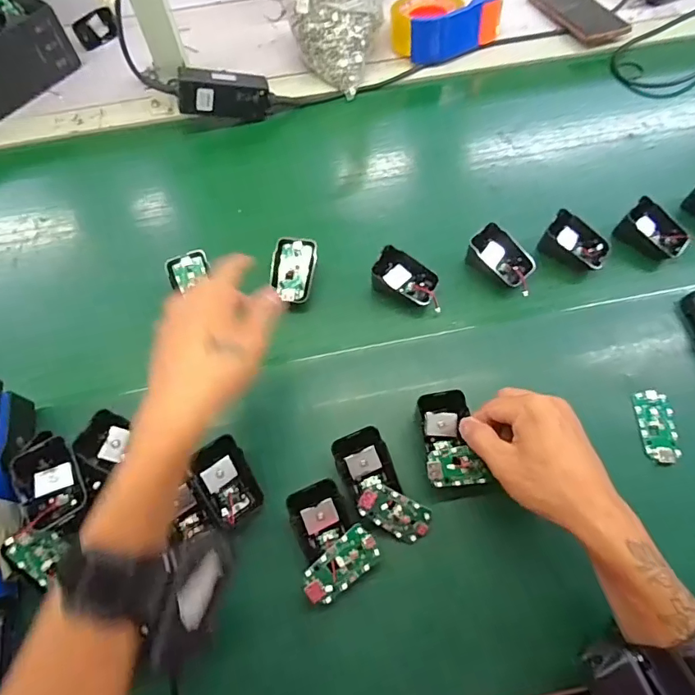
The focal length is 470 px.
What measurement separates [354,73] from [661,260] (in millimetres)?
458

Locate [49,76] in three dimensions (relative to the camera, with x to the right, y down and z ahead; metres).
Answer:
(-0.443, -0.404, 0.662)

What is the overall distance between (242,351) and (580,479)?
24.7cm

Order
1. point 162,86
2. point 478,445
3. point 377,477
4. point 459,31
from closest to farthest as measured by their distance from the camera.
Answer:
point 478,445, point 377,477, point 162,86, point 459,31

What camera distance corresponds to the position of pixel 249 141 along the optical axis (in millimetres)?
671

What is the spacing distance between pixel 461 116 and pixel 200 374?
0.675 metres

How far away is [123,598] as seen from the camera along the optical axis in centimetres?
26.6

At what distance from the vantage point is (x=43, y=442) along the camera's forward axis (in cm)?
39.9

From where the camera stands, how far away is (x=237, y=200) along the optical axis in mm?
693

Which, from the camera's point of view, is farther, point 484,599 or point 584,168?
point 584,168

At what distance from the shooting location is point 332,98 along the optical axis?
2.155 feet

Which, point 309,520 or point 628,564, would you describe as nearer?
point 628,564

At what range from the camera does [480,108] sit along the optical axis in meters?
0.762

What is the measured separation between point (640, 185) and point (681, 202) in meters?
0.048

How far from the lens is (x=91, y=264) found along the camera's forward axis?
0.603 metres

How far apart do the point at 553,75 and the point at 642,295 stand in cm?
41.5

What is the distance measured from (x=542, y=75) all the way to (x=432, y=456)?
2.124ft

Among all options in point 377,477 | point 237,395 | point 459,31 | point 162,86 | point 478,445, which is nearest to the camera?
point 237,395

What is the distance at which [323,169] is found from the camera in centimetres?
70.2

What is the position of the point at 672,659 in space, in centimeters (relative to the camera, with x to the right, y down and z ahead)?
(20.2, 19.3, 31.9)

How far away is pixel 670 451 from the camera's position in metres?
0.438

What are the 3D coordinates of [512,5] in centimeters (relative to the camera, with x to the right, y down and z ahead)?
(27.3, -57.0, 74.9)

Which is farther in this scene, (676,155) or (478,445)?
(676,155)
